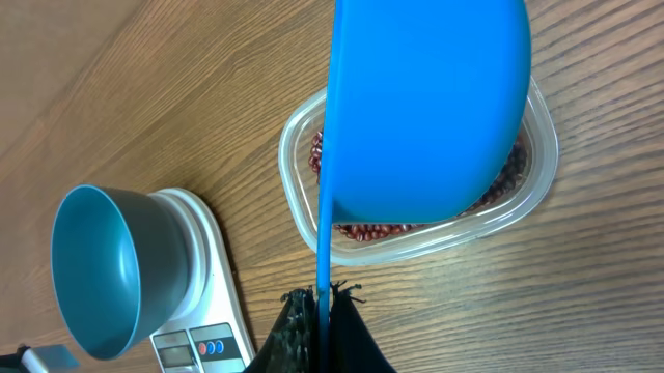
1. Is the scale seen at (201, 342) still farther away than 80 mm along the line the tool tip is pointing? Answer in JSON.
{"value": true}
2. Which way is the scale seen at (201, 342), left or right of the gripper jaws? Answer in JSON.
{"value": "left"}
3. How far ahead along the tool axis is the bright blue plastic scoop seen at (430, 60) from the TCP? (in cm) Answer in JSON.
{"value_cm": 1}
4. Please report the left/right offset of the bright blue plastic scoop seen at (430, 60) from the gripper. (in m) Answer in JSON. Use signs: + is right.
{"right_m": 0.02}
